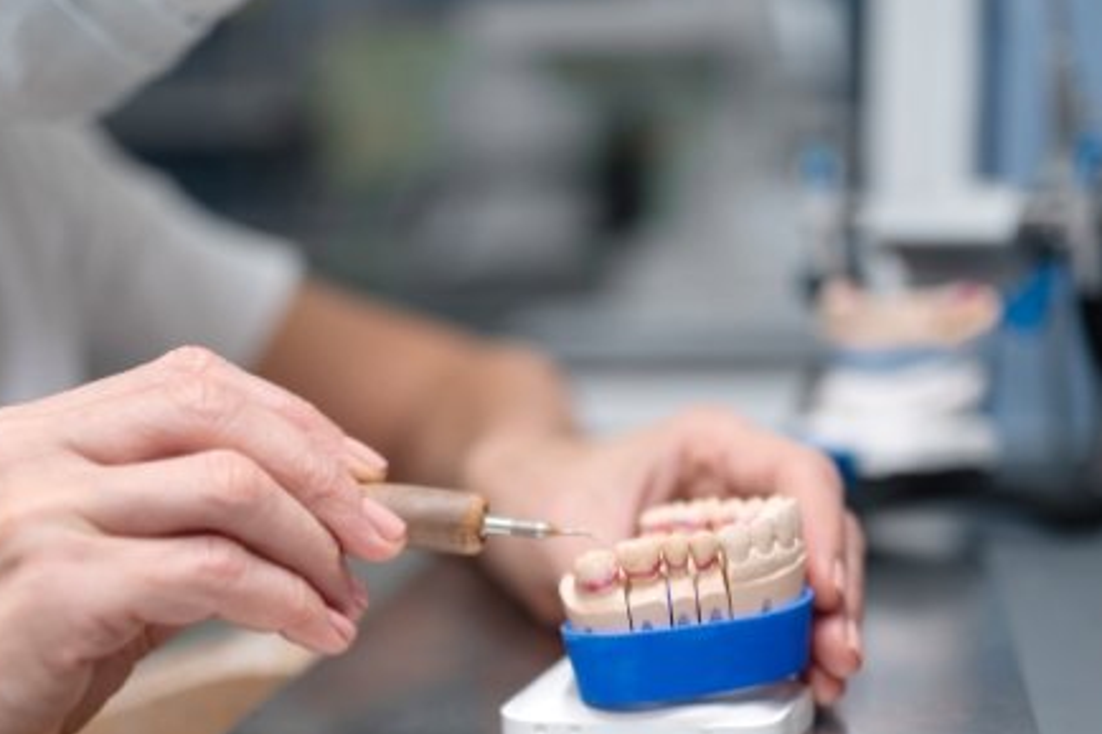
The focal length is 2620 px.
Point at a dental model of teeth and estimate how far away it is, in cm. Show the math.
Position in the image: (691, 567)
Opposite edges: (562, 598), (801, 539)
Size in the image = sqrt((801 - 562)^2 + (598 - 539)^2) = 246 px
Actual size ≈ 5.8 cm
Depth = focal length * actual size / size in the image = 2620 * 5.8 / 246 = 61.8 cm
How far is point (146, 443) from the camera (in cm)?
59.0
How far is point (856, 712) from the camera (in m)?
0.651
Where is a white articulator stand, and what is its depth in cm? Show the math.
Position in the image: (653, 727)
Opposite edges: (501, 725), (808, 725)
Size in the image = 808 - 501 = 307 px
Actual size ≈ 7.2 cm
Depth = focal length * actual size / size in the image = 2620 * 7.2 / 307 = 61.4 cm
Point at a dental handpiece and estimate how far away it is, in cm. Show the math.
Position in the image: (455, 519)
Opposite edges: (366, 493), (585, 534)
Size in the image = sqrt((585 - 366)^2 + (534 - 493)^2) = 223 px
Actual size ≈ 5.4 cm
Depth = focal length * actual size / size in the image = 2620 * 5.4 / 223 = 63.4 cm
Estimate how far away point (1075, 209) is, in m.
0.884
